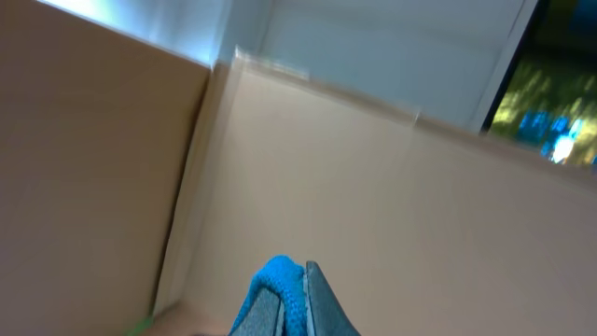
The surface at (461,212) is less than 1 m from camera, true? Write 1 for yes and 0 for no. 1
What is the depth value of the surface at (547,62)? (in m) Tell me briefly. It's 2.42 m away.
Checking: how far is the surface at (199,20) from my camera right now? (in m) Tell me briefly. Roughly 2.24 m from the viewpoint.
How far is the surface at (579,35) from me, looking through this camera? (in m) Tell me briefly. Roughly 2.31 m.
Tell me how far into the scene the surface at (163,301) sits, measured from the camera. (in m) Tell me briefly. Estimated at 0.93 m.
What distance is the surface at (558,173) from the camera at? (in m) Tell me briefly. It's roughly 0.57 m from the lens.
